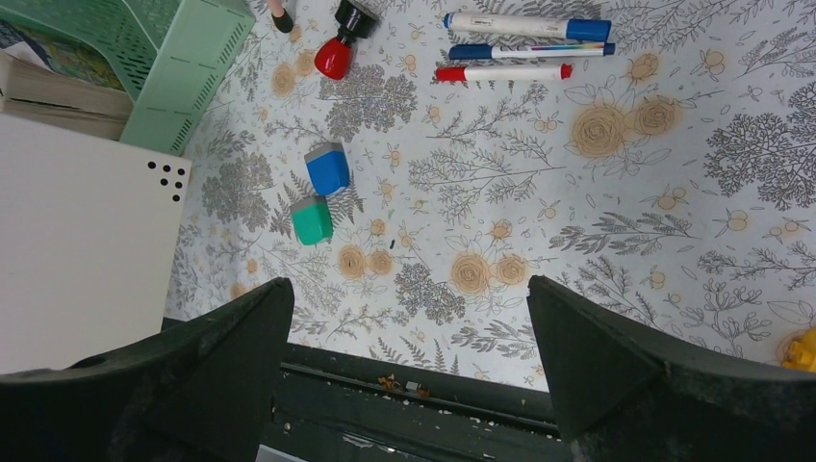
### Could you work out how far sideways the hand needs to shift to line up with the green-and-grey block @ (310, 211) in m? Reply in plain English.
Just about 0.116m to the left.

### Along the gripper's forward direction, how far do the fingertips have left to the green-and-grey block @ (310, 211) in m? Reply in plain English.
Around 0.247m forward.

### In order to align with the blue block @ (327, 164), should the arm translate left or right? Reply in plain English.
Left, no doubt.

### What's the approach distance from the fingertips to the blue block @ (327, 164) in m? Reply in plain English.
Still 0.272m.

